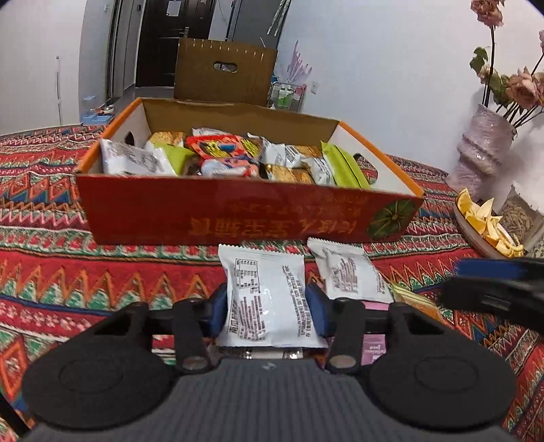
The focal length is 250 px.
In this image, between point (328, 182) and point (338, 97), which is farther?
point (338, 97)

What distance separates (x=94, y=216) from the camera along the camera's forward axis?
163 mm

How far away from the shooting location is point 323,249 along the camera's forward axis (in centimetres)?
22.1

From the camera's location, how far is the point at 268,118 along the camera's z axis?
0.371 meters

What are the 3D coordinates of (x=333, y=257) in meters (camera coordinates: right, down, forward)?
(0.052, 0.025, 0.204)

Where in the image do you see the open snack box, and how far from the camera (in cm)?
[237,218], 19.8 cm

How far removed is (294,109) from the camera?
1808 mm

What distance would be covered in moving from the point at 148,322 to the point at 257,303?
6.7cm

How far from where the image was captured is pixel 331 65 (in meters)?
1.347

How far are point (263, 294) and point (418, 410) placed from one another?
11.4 centimetres

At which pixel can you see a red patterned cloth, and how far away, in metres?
[101,271], 0.166 metres

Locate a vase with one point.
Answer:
[483, 149]

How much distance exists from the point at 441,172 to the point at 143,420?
32.16 inches

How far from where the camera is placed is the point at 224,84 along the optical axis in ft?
2.870

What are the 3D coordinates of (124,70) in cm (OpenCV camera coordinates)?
(-224.0, -239.2, 286.8)

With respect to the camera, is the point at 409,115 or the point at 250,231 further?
the point at 409,115

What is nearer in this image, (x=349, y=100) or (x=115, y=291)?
(x=115, y=291)

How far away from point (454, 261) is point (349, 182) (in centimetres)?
19.2

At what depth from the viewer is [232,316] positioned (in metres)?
0.129

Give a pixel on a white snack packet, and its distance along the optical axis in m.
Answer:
[266,295], 0.145 m

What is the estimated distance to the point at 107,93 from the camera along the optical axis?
254.0 cm
